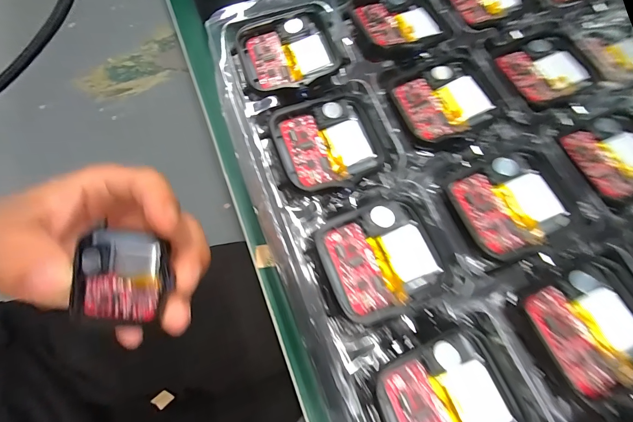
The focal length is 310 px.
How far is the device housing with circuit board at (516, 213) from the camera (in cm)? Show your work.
Edges: (468, 232), (557, 182)
Real size ≈ 4.0 cm
Size in the image = sqrt((557 - 468)^2 + (232 - 182)^2) = 102 px
Distance = focal length * real size / size in the image = 310 * 4.0 / 102 = 12.2 cm
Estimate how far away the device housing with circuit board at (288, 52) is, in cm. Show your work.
Edges: (242, 68), (329, 38)
Real size ≈ 4.2 cm
Size in the image = sqrt((329 - 242)^2 + (68 - 38)^2) = 92 px
Distance = focal length * real size / size in the image = 310 * 4.2 / 92 = 14.2 cm
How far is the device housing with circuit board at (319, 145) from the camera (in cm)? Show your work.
Edges: (279, 158), (373, 128)
Real size ≈ 4.0 cm
Size in the image = sqrt((373 - 279)^2 + (158 - 128)^2) = 99 px
Distance = focal length * real size / size in the image = 310 * 4.0 / 99 = 12.5 cm
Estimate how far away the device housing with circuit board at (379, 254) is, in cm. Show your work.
Edges: (331, 285), (428, 236)
Real size ≈ 4.0 cm
Size in the image = sqrt((428 - 331)^2 + (285 - 236)^2) = 109 px
Distance = focal length * real size / size in the image = 310 * 4.0 / 109 = 11.4 cm
